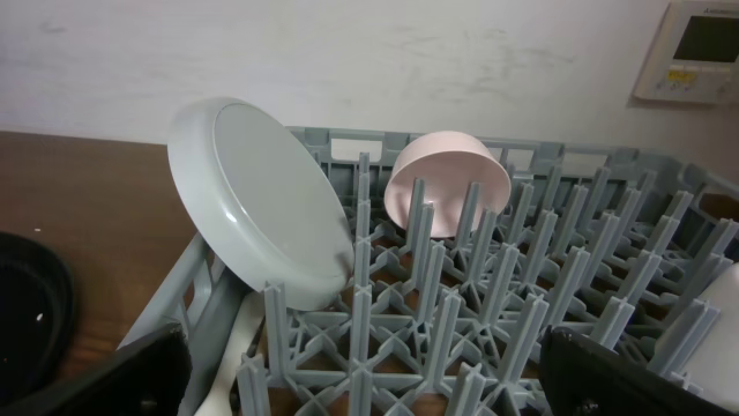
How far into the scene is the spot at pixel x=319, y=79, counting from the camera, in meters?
0.571 m
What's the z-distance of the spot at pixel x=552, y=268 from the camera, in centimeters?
37.7 cm
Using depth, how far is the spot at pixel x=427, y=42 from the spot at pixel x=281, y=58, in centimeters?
21.8 cm
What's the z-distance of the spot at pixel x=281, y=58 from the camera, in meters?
0.561 m
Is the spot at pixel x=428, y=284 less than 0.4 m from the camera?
Yes
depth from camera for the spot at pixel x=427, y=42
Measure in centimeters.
53.4 cm
